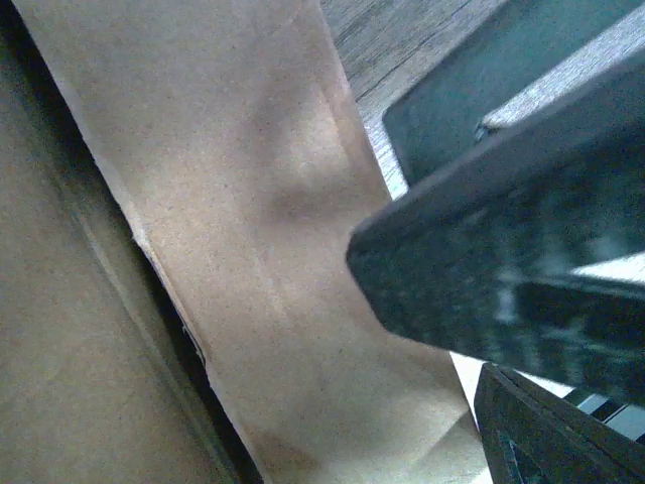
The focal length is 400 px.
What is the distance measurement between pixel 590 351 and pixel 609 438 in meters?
0.028

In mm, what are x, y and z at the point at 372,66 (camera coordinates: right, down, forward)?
(19, -74, 161)

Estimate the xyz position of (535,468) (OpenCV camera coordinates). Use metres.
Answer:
(0.042, 0.044, 0.078)

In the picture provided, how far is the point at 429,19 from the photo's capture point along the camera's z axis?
0.523 feet

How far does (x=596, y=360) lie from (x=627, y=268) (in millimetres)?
181

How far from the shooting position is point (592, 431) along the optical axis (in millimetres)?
60

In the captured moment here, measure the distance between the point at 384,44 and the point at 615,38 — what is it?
0.099m

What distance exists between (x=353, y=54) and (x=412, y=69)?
0.025m

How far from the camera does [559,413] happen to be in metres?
0.066

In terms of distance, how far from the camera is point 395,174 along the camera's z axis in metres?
0.171

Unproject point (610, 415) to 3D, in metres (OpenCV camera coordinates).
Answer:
(0.144, 0.087, 0.199)

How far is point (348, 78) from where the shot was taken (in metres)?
0.161

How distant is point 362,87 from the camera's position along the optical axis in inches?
6.40

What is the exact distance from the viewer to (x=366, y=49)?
0.524 feet

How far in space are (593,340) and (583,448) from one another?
27 millimetres

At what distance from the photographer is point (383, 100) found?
0.164 metres

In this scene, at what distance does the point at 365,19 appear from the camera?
158 mm

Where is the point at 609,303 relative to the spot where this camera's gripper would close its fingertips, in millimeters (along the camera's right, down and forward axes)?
(28, -29, -55)

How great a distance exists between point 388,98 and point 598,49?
0.092m
